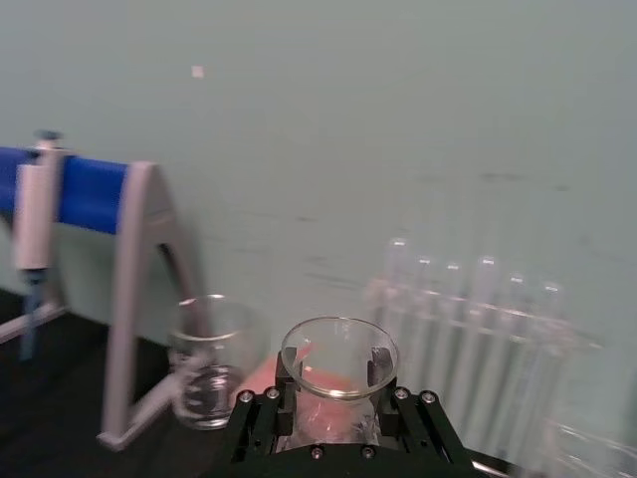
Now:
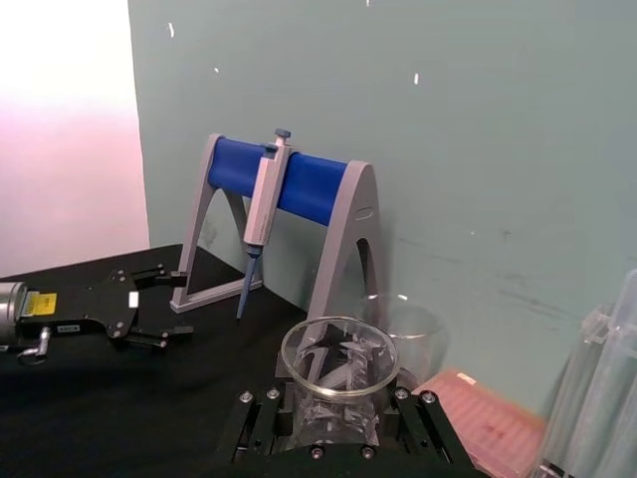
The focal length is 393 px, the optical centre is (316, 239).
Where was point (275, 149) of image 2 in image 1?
[40, 154]
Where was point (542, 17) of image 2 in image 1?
[300, 17]
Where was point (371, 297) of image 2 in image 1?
[185, 302]
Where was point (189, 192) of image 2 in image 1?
out of view
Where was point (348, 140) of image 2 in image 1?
[138, 139]
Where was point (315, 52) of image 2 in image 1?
[82, 40]
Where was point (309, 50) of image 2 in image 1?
[75, 37]
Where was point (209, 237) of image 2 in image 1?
out of view
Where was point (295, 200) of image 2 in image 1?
[76, 211]
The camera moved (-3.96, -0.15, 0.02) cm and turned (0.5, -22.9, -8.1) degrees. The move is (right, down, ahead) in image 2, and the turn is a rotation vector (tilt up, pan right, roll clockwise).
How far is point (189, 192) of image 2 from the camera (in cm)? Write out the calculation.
Match in image 1: out of view, so can't triangulate
Depth ≈ 88.6 cm
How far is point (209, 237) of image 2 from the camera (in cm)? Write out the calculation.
Match in image 1: out of view, so can't triangulate
Depth ≈ 85.2 cm
